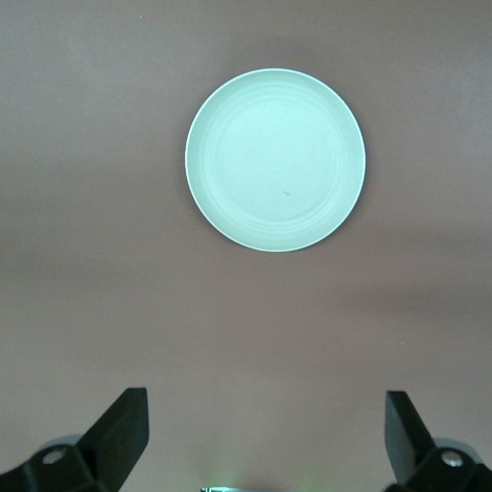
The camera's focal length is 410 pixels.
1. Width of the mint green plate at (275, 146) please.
22.5 centimeters.
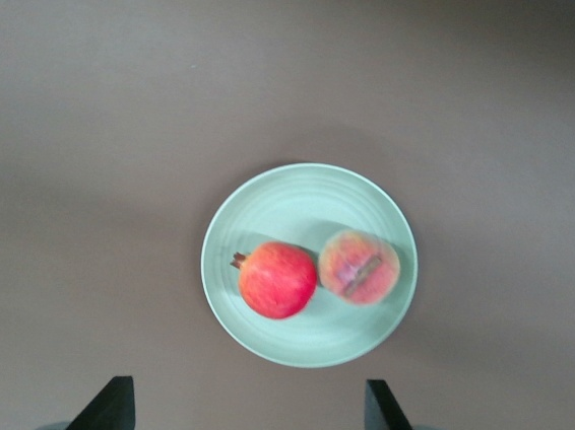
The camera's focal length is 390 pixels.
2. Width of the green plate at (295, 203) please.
22.5 centimeters.
